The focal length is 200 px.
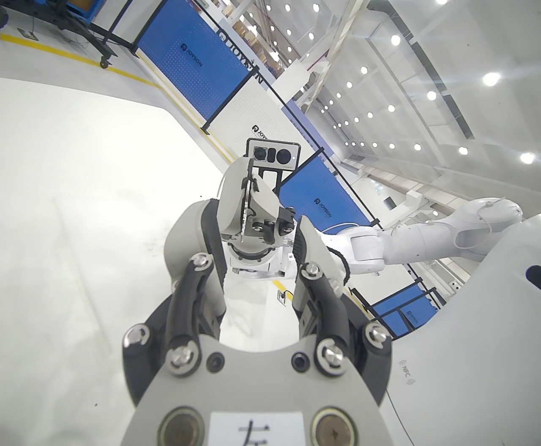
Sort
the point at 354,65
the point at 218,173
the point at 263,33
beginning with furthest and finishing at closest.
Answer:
the point at 263,33, the point at 354,65, the point at 218,173

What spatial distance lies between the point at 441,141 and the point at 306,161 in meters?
5.147

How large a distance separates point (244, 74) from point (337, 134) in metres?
5.504

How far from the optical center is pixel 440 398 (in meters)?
0.257

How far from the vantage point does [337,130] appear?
710.1cm

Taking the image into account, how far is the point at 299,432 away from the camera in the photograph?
0.051 meters

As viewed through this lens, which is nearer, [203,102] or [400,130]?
[203,102]

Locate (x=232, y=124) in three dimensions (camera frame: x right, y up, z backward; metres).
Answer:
(-0.449, 1.433, -2.896)

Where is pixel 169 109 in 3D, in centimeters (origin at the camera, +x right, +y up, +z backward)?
(-118.1, 144.1, -248.7)

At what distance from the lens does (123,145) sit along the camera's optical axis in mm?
388

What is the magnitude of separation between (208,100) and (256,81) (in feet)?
2.353

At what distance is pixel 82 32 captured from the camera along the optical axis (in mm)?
1574

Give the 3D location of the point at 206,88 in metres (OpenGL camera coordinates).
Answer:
(-0.786, 1.864, -2.727)

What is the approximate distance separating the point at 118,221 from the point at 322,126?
797.4cm

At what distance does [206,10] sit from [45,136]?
3.306m

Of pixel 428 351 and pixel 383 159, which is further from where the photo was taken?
pixel 383 159

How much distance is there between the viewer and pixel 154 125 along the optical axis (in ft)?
1.744

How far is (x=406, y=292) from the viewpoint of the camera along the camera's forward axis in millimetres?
3650

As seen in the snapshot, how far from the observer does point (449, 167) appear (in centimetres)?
575.1

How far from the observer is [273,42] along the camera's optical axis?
632.7cm

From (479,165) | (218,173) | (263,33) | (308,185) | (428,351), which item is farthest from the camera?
(263,33)

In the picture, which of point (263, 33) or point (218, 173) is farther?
point (263, 33)

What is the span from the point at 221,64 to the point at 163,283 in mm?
3208
